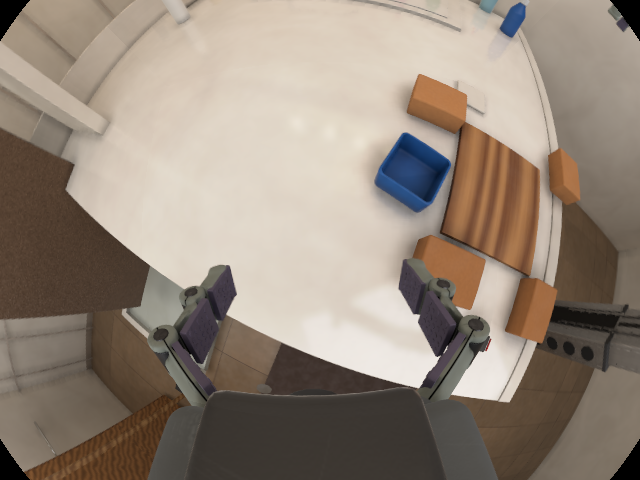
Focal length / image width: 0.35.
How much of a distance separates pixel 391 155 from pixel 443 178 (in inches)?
3.35

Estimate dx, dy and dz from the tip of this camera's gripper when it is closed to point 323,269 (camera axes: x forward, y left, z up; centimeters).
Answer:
(19.7, -0.7, -2.0)

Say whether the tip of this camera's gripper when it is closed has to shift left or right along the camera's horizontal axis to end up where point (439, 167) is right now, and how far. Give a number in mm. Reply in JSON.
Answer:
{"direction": "right", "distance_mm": 195}

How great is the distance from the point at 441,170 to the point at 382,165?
11.2cm

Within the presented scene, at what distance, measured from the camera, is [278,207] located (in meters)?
0.353

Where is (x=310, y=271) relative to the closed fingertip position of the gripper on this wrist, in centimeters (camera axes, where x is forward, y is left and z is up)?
(19.8, 1.2, -2.4)

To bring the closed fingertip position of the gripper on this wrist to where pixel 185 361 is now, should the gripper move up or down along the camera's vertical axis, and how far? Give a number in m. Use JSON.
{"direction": "down", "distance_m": 0.021}

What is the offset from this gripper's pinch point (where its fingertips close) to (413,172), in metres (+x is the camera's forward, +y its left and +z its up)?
(0.201, -0.155, 0.134)

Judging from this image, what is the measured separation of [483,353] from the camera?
29.3 centimetres

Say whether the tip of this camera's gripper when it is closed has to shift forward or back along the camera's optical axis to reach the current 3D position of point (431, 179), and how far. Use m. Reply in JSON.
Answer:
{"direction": "forward", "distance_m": 0.198}

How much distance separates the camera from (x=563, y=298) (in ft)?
3.342

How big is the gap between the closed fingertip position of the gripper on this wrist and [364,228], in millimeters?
215

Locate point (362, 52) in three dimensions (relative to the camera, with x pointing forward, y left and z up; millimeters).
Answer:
(389, -97, 429)

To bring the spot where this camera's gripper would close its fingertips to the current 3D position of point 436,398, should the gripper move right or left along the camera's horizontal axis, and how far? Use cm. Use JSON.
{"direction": "right", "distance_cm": 4.1}

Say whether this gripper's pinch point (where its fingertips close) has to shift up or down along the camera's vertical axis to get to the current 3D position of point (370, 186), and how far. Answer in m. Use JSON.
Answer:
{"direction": "up", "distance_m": 0.108}

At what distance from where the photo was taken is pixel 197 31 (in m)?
0.469

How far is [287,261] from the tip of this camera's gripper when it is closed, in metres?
0.208

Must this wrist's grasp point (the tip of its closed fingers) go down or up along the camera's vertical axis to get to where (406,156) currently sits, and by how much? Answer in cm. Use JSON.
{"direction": "up", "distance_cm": 16.3}

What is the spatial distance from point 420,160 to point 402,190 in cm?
9.3

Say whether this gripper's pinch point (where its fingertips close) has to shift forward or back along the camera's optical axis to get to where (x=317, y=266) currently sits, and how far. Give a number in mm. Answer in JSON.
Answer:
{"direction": "forward", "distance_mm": 198}
